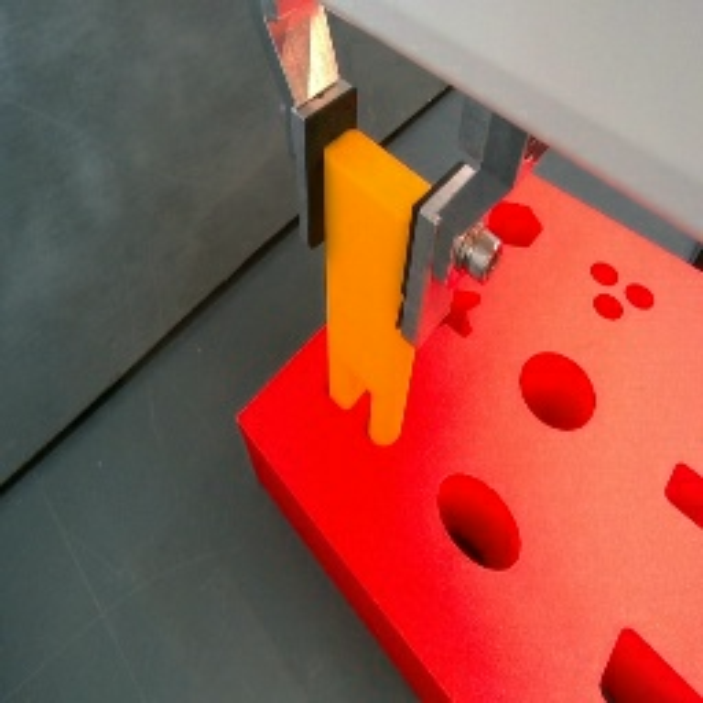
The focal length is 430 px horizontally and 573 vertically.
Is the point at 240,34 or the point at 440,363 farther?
the point at 240,34

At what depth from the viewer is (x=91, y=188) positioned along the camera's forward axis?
0.274m

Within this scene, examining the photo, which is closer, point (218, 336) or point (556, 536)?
point (556, 536)

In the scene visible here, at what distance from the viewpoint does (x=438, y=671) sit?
0.510 ft

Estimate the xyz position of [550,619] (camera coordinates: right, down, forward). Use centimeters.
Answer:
(7.9, 7.5, 16.2)

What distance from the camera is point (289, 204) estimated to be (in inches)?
13.68

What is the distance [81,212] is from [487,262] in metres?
0.264

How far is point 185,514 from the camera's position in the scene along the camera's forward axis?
0.242m

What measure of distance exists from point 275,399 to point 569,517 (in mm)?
139

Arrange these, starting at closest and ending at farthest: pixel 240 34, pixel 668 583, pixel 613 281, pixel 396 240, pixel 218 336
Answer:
pixel 396 240 < pixel 668 583 < pixel 613 281 < pixel 218 336 < pixel 240 34

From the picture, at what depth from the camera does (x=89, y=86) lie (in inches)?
10.75

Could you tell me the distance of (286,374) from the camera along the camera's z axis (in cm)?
22.3

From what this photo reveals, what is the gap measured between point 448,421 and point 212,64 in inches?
10.19

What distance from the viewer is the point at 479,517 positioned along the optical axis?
7.91 inches

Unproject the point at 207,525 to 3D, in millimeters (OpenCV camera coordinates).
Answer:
(-76, 71, 238)

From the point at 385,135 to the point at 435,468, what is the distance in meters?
0.284

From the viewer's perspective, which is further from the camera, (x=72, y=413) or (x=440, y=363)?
(x=72, y=413)

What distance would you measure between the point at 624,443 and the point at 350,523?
0.128 metres

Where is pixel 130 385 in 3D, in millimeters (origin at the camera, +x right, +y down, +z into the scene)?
(-143, 16, 287)

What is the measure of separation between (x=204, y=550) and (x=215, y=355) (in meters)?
0.103

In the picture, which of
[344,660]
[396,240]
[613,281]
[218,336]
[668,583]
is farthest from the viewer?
[218,336]

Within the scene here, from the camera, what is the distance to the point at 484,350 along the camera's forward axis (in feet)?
0.733

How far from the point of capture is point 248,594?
0.220 m
